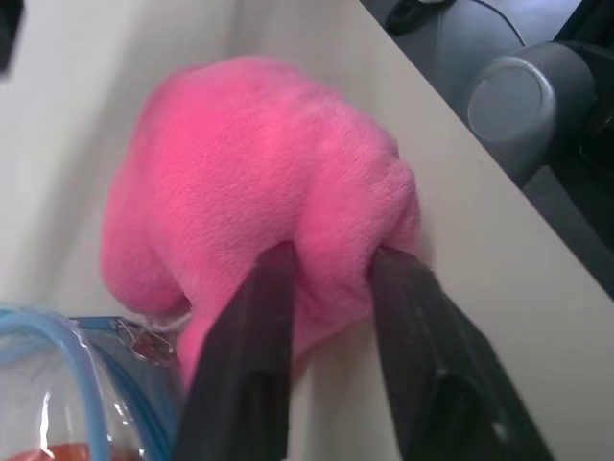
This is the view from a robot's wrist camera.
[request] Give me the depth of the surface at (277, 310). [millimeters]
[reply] 68 millimeters
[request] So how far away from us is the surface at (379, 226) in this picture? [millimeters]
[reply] 88 millimeters
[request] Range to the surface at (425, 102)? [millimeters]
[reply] 173 millimeters
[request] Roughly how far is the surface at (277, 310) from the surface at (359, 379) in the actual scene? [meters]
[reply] 0.069 meters
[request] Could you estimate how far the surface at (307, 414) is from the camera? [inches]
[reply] 4.8 inches
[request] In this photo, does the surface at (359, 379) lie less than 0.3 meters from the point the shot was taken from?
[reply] Yes
